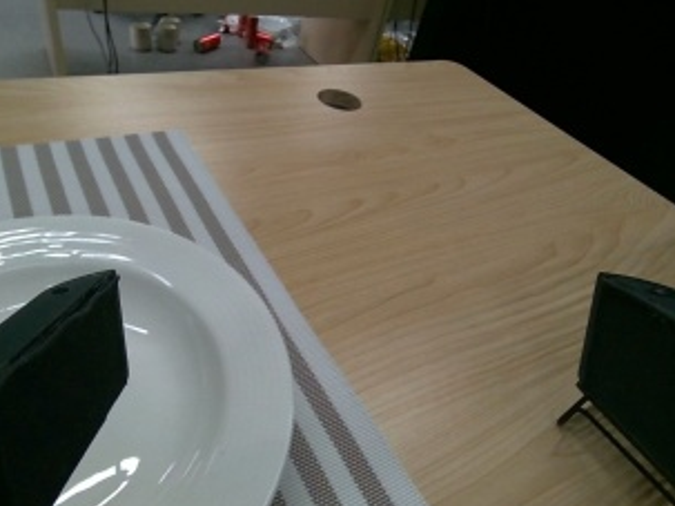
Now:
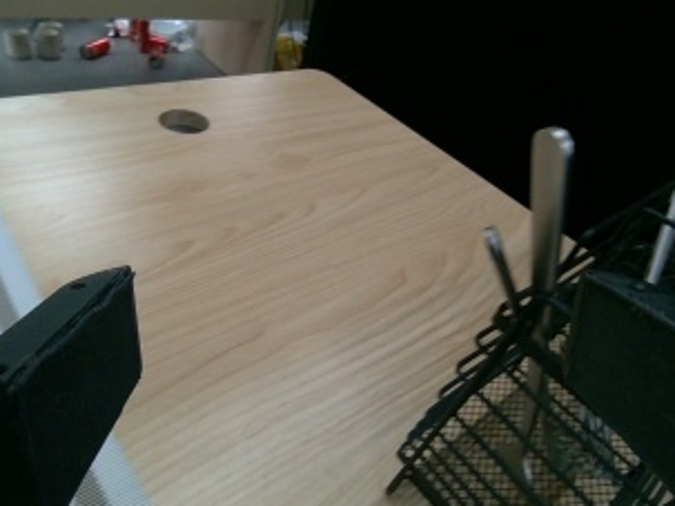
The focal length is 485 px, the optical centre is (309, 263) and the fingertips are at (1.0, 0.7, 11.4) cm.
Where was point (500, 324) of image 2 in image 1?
out of view
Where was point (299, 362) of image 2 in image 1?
[468, 308]
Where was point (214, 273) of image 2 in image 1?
[384, 228]
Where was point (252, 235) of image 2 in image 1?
[413, 200]
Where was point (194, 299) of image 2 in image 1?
[370, 248]
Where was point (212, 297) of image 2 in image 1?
[385, 247]
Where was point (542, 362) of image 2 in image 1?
out of view
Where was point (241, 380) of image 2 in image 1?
[420, 316]
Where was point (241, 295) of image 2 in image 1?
[410, 248]
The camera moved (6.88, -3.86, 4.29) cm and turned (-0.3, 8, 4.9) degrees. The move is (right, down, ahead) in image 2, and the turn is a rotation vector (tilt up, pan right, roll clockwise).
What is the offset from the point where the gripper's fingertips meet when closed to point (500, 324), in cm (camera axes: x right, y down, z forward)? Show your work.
Same point in image 1: out of view, so can't triangulate
Depth by eye ≈ 16.8 cm
Right of the camera = (x - centre x) * depth / focal length = (500 - 309) * 16.8 / 485 = 6.6 cm
Down from the camera = (y - centre y) * depth / focal length = (324 - 263) * 16.8 / 485 = 2.1 cm
Offset = (right, down, depth) - fingertips = (6.6, 2.1, 16.8) - (1.0, 0.7, 11.4) = (5.6, 1.4, 5.4) cm
Between the fingers? no
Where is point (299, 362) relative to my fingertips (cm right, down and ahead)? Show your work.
Same point in image 1: (468, 308)
Lens distortion: small
Corrected for the turn = (468, 308) rotated by (0.3, -8, -4.9) degrees = (399, 293)
Parallax in x = 399 - 299 = 100 px
Pixels from centre = 399 - 309 = 90 px
Depth = (focal length * move right - pixels from centre * move ahead) / parallax = (485 * 6.88 - 90 * 4.29) / 100 = (3336.8 - 386.1) / 100 = 2950.7 / 100 = 29.5 cm
Right of the camera = (x - centre x) * depth / focal length = (299 - 309) * 29.5 / 485 = -0.6 cm
Down from the camera = (y - centre y) * depth / focal length = (362 - 263) * 29.5 / 485 = 6.0 cm
Offset = (right, down, depth) - fingertips = (-0.6, 6.0, 29.5) - (1.0, 0.7, 11.4) = (-1.6, 5.3, 18.1) cm
Between the fingers? no
